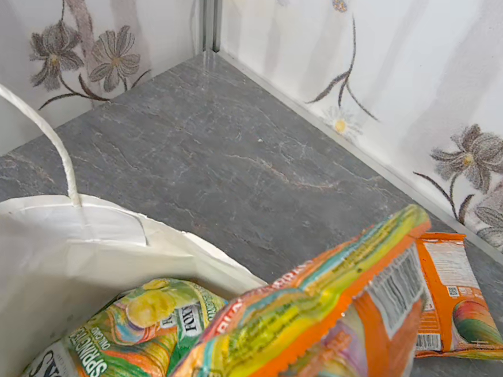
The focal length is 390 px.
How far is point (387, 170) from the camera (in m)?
0.620
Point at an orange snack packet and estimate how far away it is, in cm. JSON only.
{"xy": [458, 331], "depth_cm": 43.7}
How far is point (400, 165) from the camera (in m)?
0.618
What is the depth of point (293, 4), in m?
0.627
